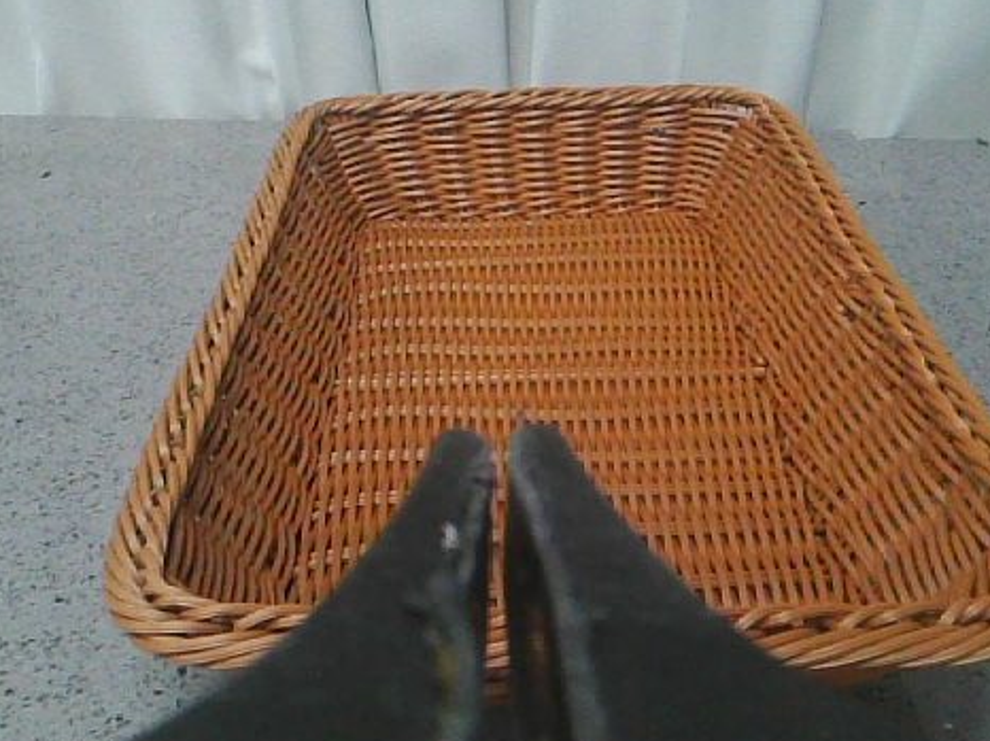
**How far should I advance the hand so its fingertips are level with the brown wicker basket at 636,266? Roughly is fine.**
~36 cm

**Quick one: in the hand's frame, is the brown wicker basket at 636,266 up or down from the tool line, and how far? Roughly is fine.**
down by 10 cm

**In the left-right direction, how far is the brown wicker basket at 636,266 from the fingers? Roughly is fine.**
right by 7 cm

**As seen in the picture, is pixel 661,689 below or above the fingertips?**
below

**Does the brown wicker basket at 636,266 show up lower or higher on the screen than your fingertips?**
higher

